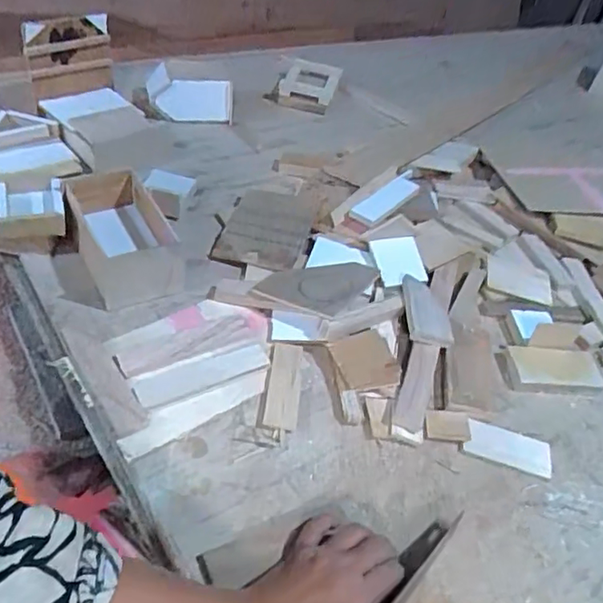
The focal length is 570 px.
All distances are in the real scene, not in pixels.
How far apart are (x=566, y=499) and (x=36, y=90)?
0.840 m

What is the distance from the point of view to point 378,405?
0.564 metres

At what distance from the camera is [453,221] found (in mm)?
821

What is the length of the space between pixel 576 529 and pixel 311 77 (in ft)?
2.804

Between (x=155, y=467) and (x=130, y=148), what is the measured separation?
0.497 metres

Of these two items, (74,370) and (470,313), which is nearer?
(74,370)

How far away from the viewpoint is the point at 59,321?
0.595 m

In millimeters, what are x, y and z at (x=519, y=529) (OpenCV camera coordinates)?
(193, 202, 503)

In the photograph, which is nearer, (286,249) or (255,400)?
(255,400)

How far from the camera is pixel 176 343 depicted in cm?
58.2

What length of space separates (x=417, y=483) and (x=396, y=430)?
53mm

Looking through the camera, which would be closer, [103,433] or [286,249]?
[103,433]

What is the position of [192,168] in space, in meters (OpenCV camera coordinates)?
(-0.157, -0.192, 0.823)

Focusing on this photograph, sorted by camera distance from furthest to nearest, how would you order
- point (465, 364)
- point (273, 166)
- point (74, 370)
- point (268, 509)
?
point (273, 166)
point (465, 364)
point (74, 370)
point (268, 509)

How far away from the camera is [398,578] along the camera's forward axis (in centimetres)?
41.4

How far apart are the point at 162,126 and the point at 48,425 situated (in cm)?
45.2

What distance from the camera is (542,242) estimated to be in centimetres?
80.3

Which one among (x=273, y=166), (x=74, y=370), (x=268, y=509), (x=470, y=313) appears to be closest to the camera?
(x=268, y=509)

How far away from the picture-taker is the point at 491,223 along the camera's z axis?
828mm

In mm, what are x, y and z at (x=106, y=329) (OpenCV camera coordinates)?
(-202, 29, 588)

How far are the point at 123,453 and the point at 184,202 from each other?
13.74 inches

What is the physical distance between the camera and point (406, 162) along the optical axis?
2.829 ft

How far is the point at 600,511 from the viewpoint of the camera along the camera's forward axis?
0.533 m
